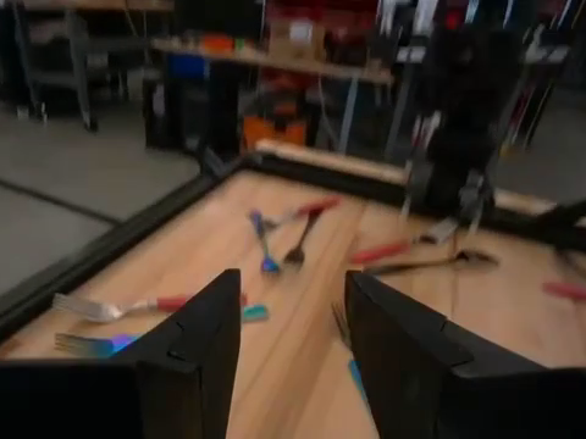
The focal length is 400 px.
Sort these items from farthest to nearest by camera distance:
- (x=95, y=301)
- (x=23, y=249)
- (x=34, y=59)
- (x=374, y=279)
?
1. (x=34, y=59)
2. (x=23, y=249)
3. (x=95, y=301)
4. (x=374, y=279)

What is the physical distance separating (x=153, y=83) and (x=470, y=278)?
2982 mm

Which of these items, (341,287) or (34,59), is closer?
(341,287)

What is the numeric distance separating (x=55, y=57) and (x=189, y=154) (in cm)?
161.6

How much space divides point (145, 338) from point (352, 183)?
0.673 meters

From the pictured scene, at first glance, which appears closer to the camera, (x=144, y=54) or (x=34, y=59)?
(x=34, y=59)

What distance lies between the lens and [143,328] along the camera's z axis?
0.382 m

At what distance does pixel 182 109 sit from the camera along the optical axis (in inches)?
114.92

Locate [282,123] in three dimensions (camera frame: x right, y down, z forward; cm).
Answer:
(-7.5, -64.1, 265.2)

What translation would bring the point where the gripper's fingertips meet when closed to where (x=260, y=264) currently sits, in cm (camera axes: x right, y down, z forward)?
(-4.5, 3.6, 39.1)

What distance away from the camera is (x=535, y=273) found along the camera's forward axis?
0.555 m

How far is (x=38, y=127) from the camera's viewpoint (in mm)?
3259

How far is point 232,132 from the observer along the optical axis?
3032mm

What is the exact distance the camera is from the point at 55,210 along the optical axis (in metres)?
2.130

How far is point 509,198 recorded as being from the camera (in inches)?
29.81

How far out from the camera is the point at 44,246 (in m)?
1.826

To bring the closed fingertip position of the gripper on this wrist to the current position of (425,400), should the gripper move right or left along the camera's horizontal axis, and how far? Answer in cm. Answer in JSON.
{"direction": "right", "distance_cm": 2.0}

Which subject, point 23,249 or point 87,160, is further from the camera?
point 87,160

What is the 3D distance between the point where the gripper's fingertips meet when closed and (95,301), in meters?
0.370

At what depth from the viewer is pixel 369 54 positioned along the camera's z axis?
2.816 m

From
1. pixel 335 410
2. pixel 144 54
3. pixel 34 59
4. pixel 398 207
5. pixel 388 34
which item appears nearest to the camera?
pixel 335 410

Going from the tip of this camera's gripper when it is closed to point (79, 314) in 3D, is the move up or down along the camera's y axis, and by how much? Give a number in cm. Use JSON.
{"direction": "down", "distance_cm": 7.5}

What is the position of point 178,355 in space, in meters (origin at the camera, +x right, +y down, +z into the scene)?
(-0.017, 0.021, 0.059)

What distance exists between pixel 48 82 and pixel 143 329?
3.732m

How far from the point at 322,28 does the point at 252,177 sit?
2.306 meters

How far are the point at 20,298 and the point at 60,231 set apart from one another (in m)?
1.843

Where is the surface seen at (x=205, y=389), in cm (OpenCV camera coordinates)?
(-1.4, 2.7, 6.1)
